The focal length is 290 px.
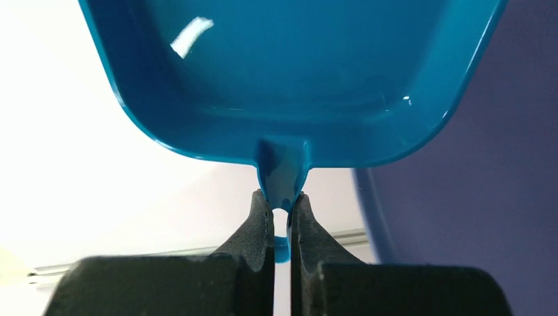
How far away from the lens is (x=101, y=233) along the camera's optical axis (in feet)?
2.213

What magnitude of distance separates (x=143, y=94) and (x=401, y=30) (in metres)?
0.095

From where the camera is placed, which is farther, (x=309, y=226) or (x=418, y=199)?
(x=418, y=199)

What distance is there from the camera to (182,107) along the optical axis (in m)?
0.122

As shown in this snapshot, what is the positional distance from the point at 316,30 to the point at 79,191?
631mm

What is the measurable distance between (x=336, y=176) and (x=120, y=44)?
1.727ft

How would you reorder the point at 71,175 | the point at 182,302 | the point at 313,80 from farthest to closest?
1. the point at 71,175
2. the point at 313,80
3. the point at 182,302

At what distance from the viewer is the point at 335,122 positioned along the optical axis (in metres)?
0.121

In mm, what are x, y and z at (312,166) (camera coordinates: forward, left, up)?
(112, -13, -3)

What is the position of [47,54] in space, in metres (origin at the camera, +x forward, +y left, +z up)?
(0.396, 0.306, 0.137)

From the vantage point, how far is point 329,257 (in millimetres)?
73

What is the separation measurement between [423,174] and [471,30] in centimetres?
8.5

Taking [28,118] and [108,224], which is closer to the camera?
[28,118]

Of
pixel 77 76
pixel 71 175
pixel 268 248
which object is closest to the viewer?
pixel 268 248

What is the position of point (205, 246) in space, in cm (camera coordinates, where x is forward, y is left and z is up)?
(73.8, 18.4, -22.1)

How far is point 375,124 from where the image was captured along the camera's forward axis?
0.386ft

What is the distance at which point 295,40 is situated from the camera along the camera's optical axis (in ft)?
0.353

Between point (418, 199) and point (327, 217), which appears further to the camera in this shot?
point (327, 217)

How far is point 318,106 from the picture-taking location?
122mm

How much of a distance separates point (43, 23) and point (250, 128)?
40.3 centimetres

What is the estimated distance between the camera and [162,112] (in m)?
0.115

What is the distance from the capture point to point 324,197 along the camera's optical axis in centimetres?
63.8

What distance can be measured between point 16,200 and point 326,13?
28.72 inches
